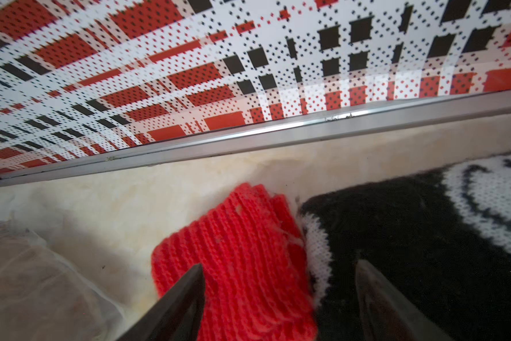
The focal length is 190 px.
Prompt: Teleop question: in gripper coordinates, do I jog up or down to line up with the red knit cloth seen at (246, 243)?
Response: Down.

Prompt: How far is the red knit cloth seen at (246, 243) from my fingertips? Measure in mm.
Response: 60 mm.

